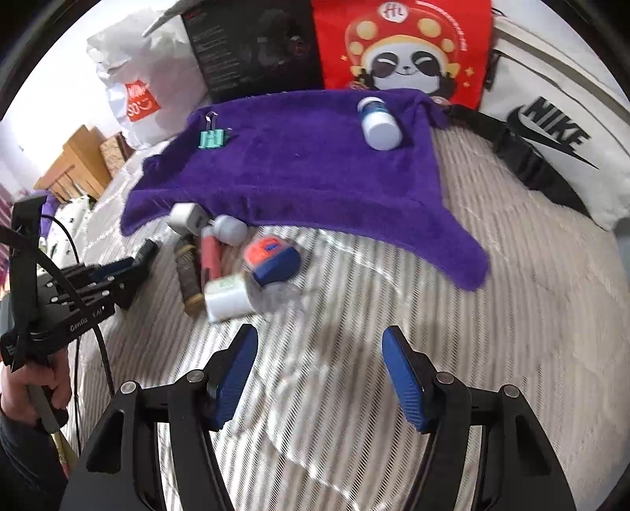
Does the point at (362, 215) fall at a range of less than 0.07 metres from the camera? True or false?
Answer:
false
Does the point at (338, 118) fall at a range of less than 0.5 metres from the camera? True or false?
Answer:
true
Does the point at (239, 86) fall at a range of less than 0.2 metres from the camera? True or false?
Answer:
false
